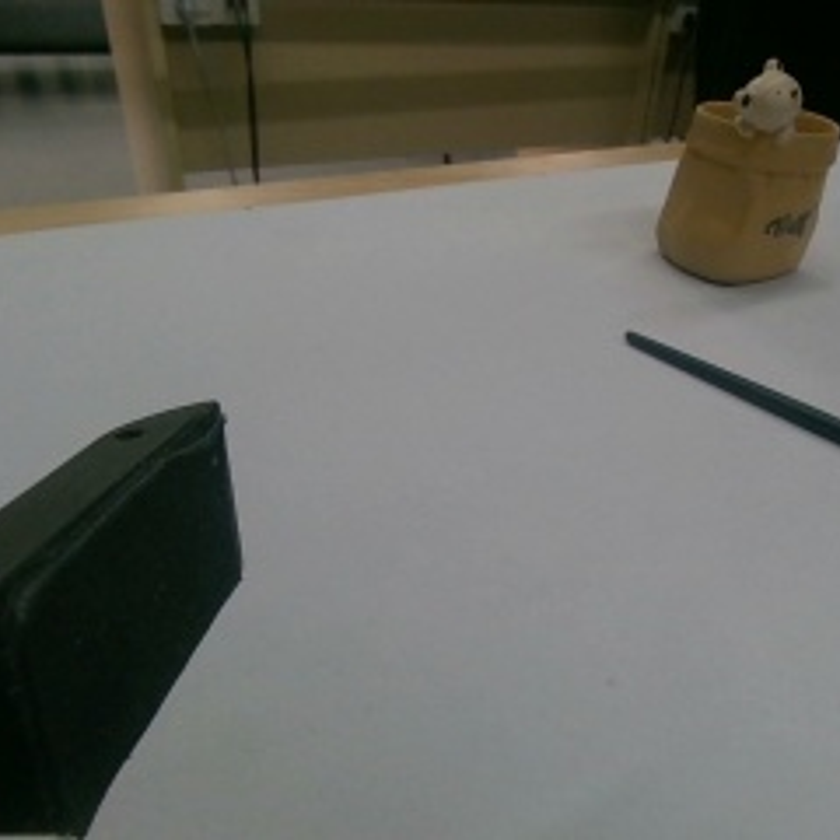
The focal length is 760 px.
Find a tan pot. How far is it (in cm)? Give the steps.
Position in the image: (740, 211)
Endpoints: (717, 282), (766, 136)
Size in the image = sqrt((766 - 717)**2 + (282 - 136)**2) = 154 px
Real size ~ 7.3 cm
Depth = focal length * real size / size in the image = 760 * 7.3 / 154 = 36.0 cm
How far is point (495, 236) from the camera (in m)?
0.424
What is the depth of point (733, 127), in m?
0.360
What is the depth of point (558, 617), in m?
0.204
